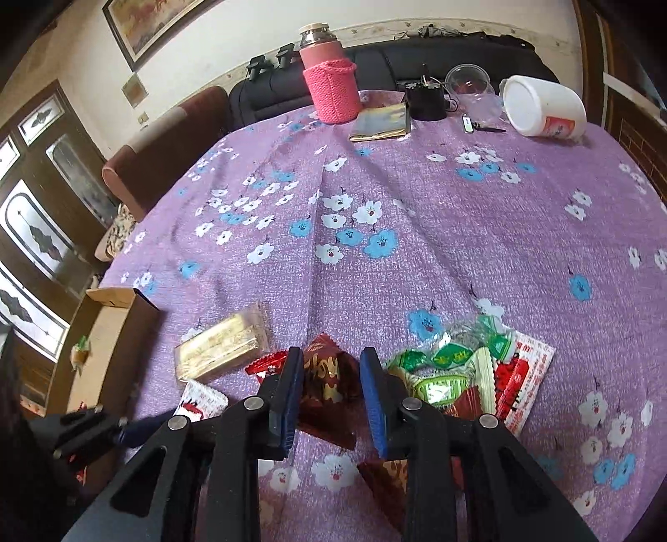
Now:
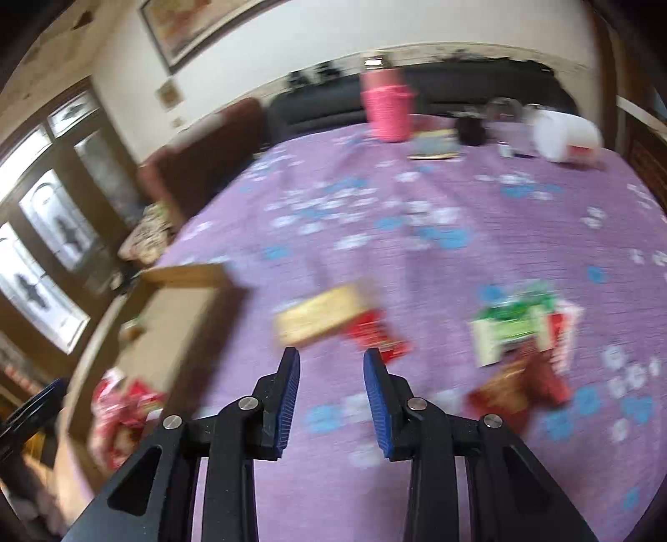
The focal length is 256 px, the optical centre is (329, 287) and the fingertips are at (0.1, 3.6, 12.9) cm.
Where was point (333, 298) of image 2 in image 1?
[225, 330]
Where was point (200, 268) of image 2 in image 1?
[123, 290]
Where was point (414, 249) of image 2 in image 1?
[324, 261]
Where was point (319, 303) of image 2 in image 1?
[213, 335]
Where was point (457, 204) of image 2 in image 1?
[394, 195]
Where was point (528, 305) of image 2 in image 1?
[470, 344]
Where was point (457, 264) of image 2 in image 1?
[379, 280]
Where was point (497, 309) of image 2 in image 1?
[424, 347]
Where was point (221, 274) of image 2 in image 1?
[137, 298]
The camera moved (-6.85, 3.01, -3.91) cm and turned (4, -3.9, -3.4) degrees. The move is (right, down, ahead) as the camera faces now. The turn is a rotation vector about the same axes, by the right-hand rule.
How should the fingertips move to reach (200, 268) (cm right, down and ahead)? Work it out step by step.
Same point in image 1: (123, 290)
Lens distortion: too large to triangulate
Estimated depth ≈ 27.4 cm
Right of the camera ≈ -15.2 cm
Down from the camera ≈ -2.2 cm
From the fingertips = (right, down, depth) − fingertips = (-15.2, -2.2, 27.4) − (0.1, 3.6, 12.9) = (-15.3, -5.8, 14.5) cm
Between the fingers? no
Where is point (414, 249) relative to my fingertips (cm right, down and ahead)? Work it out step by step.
Same point in image 1: (324, 261)
Lens distortion: small
Corrected for the turn = (324, 261) rotated by (-4, 3.9, 3.4) degrees = (342, 279)
Shift in x = 342 − 414 = -72 px
Pixels from centre = 342 − 329 = 13 px
Depth = (focal length × move right − pixels from centre × move ahead) / shift = (256 × (-6.85) − 13 × (-3.91)) / (-72) = (-1753.6 − (-50.83)) / (-72) = -1702.77 / (-72) = 23.6 cm
Right of the camera ≈ 8.3 cm
Down from the camera ≈ -3.7 cm
From the fingertips = (right, down, depth) − fingertips = (8.3, -3.7, 23.6) − (0.1, 3.6, 12.9) = (8.2, -7.3, 10.7) cm
Between the fingers? no
